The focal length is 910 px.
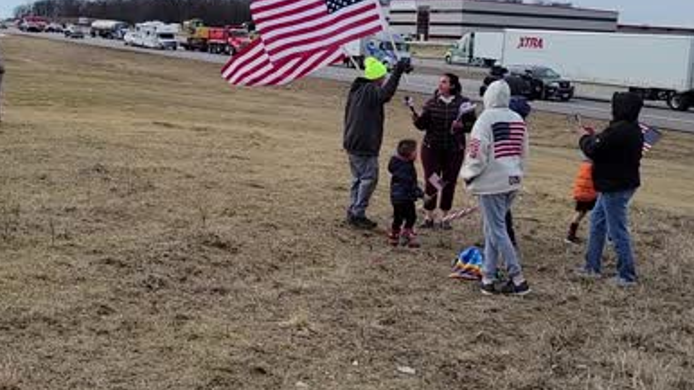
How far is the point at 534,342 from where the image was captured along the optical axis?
6.40 meters

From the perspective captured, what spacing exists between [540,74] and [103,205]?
1452 inches

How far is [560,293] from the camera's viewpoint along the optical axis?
7.76 meters

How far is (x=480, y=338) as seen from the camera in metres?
6.39

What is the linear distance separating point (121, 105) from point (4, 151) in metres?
12.6

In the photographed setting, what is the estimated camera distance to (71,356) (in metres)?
5.23

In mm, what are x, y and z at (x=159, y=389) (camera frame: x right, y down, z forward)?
(-1026, 1059, 4951)

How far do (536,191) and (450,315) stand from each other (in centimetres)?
668

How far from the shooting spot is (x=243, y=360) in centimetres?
550

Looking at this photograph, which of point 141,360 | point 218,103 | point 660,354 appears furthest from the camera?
point 218,103

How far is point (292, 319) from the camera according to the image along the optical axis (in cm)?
632

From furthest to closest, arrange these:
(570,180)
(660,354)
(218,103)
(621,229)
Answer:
(218,103)
(570,180)
(621,229)
(660,354)

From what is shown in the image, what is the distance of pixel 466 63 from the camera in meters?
69.6

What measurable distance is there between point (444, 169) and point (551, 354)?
3.73 meters

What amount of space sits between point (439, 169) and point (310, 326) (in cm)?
380

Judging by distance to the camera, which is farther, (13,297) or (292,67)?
(292,67)

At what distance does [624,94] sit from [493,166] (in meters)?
1.56

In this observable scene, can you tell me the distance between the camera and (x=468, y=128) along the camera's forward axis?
9056mm

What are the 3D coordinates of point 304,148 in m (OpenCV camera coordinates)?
(-0.78, -0.86, 16.61)

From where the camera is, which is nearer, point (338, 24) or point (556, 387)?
point (556, 387)

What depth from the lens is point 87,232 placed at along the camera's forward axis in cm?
804

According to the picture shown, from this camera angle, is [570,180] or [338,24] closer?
[338,24]

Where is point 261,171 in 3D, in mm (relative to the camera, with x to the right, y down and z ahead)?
(-1199, -328, 12709)
